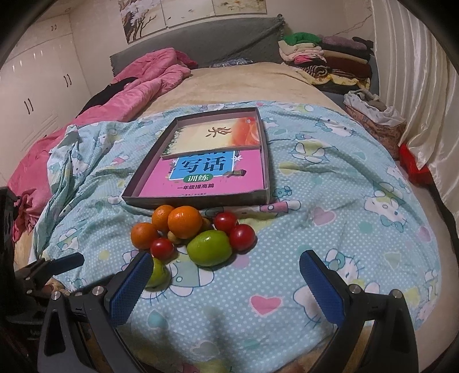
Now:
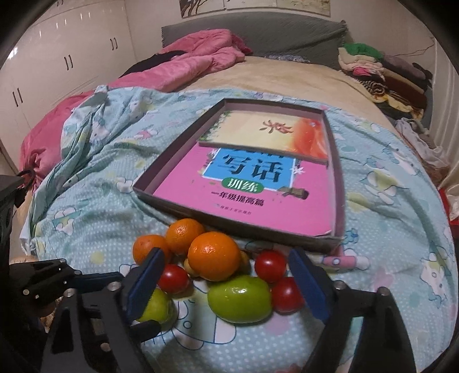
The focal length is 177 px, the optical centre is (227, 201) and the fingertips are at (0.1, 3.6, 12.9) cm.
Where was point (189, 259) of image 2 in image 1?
[170, 228]
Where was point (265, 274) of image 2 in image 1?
[222, 227]
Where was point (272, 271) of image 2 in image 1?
[226, 223]
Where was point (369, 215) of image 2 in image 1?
[300, 175]
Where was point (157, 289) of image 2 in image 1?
[153, 258]
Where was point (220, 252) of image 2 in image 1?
[186, 214]
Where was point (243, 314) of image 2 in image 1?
[213, 255]
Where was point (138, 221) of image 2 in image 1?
[130, 219]
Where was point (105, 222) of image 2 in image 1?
[105, 228]
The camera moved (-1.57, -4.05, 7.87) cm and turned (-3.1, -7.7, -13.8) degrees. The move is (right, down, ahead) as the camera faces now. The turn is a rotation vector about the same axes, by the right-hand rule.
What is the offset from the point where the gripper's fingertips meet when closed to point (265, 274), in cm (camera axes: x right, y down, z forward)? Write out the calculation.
Same point in image 1: (222, 227)
Lens distortion: too large to triangulate
Estimated depth ≈ 13.6 cm
Right of the camera ≈ 3.1 cm
Down from the camera ≈ 6.1 cm
From the fingertips = (right, down, depth) - fingertips = (3.1, 6.1, 13.6) - (0.1, 3.6, 12.9) = (3.0, 2.5, 0.7) cm
Between the fingers? no
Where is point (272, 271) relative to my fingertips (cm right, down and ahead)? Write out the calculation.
Same point in image 1: (226, 223)
Lens distortion: too large to triangulate
Estimated depth ≈ 13.6 cm
Right of the camera ≈ 3.7 cm
Down from the camera ≈ 5.9 cm
From the fingertips = (right, down, depth) - fingertips = (3.7, 5.9, 13.6) - (0.1, 3.6, 12.9) = (3.6, 2.3, 0.7) cm
Between the fingers? no
